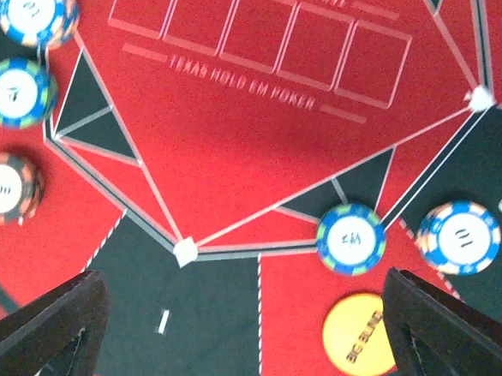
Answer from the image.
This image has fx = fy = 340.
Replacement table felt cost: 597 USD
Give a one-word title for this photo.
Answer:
Poker
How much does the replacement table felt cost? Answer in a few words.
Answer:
597 USD
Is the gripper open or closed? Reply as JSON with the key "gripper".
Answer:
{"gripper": "open"}
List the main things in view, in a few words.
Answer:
Poker chips, yellow disc, patterned mat, gripper fingers
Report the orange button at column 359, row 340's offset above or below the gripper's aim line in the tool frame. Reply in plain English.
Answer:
I'd say 4.1 in down.
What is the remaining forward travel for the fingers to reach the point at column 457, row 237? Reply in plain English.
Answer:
The point at column 457, row 237: 3.3 in.
